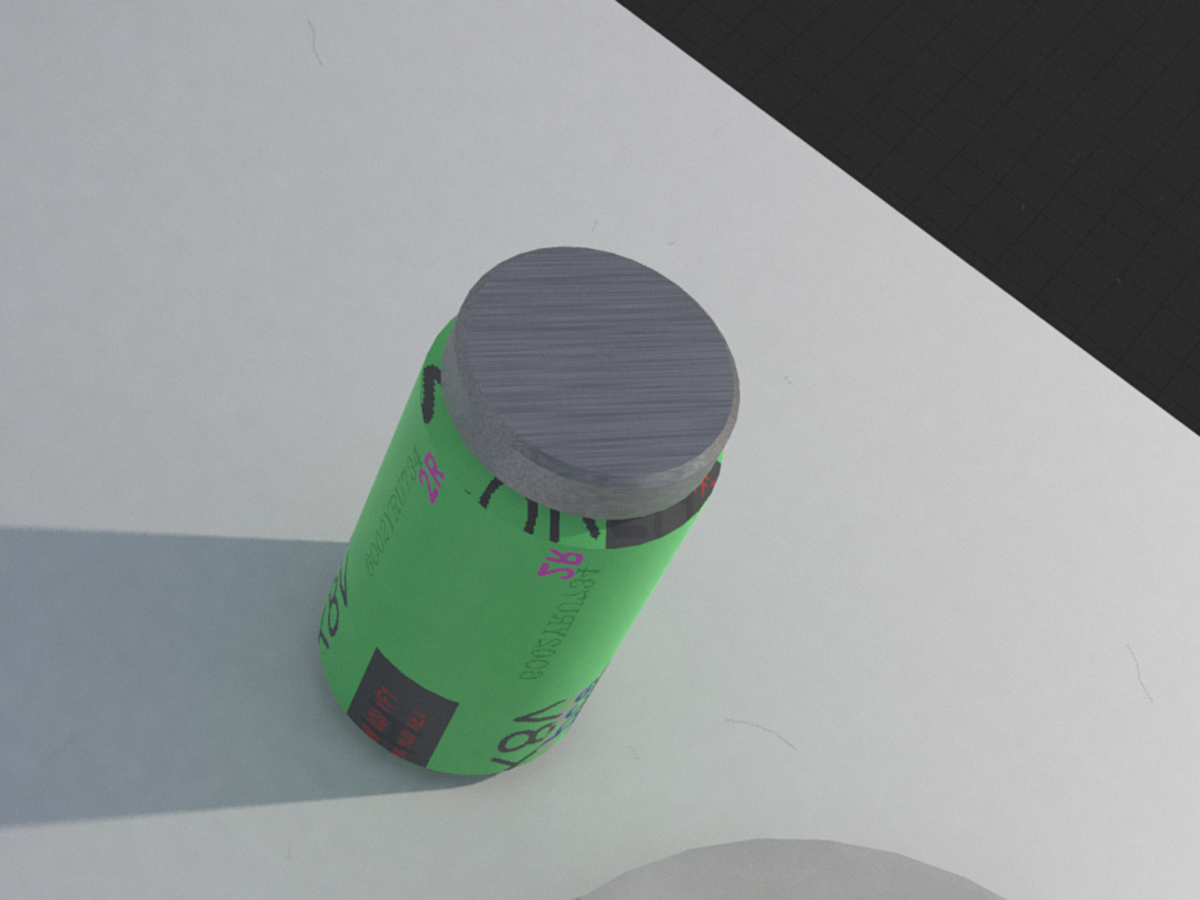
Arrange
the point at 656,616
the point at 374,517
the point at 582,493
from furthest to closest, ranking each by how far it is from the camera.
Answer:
the point at 656,616, the point at 374,517, the point at 582,493

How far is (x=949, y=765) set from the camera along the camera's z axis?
65.1 cm

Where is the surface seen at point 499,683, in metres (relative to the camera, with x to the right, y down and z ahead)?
(-0.022, 0.051, 0.567)

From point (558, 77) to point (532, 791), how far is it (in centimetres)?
23.2

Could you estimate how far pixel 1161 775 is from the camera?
0.670 meters

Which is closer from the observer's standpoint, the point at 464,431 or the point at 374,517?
the point at 464,431

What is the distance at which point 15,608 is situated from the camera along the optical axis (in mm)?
598

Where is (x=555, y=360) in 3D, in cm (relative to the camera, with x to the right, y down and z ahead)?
(-0.9, -1.8, 52.3)

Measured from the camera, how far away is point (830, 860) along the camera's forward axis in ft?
1.982

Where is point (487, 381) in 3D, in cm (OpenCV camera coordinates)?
(-2.2, -1.4, 51.5)

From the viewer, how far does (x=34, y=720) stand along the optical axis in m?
0.583

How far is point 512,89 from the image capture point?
73.9 centimetres

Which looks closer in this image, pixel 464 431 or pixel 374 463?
pixel 464 431

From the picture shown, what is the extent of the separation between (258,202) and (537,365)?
0.190m

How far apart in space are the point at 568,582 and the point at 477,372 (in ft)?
0.164

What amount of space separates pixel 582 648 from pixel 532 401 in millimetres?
71

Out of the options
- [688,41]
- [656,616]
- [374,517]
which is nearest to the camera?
[374,517]

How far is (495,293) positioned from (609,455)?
0.141ft

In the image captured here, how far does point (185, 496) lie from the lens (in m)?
0.629

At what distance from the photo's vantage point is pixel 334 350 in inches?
26.28

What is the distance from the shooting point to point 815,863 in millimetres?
603

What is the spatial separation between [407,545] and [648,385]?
0.212 feet

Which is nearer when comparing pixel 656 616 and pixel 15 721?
pixel 15 721
